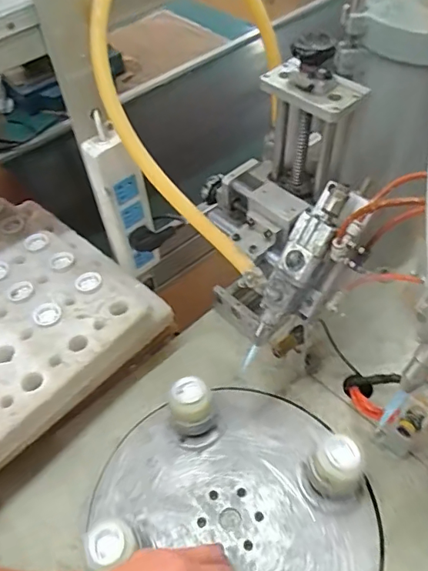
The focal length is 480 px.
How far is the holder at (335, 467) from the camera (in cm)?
56.3
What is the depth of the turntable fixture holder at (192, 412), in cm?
61.8
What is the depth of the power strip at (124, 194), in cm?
64.2
